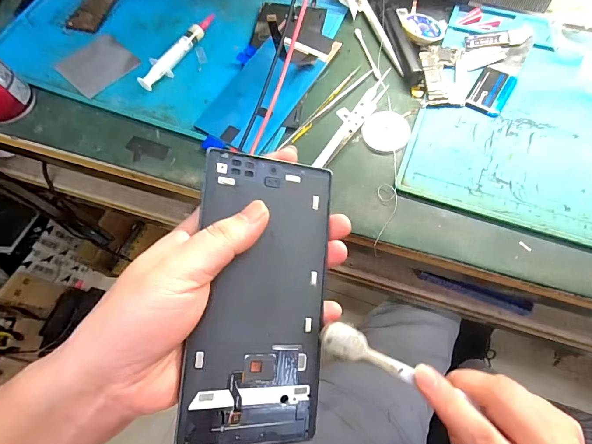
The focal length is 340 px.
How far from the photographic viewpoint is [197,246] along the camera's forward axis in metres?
0.174

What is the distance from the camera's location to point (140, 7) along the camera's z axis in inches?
16.75

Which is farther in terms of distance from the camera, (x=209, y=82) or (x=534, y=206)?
(x=209, y=82)

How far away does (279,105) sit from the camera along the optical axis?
0.339m

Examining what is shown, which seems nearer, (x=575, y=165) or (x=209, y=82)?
(x=575, y=165)

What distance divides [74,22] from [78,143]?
166 mm

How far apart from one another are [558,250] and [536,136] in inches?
4.39

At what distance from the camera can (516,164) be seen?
11.30 inches

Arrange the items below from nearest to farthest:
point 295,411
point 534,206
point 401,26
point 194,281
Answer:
point 194,281
point 295,411
point 534,206
point 401,26

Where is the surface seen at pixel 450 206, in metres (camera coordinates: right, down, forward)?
(0.134, -0.013, 0.281)

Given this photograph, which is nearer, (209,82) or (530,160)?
(530,160)

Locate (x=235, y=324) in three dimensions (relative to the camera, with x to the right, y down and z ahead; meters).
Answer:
(-0.033, 0.058, 0.195)

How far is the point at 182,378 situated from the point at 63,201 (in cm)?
57.3

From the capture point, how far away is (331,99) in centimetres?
34.2

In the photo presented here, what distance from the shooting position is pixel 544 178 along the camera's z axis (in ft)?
0.907

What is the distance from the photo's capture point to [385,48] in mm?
358

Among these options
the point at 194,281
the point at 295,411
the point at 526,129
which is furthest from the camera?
the point at 526,129

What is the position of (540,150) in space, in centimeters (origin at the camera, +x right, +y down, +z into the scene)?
(22.2, -6.4, 28.9)

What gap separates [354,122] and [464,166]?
0.363ft

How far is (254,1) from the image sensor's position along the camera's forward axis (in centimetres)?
40.9

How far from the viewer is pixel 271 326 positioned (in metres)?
0.200

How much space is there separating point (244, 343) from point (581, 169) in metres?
0.315

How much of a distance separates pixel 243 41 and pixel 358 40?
123mm
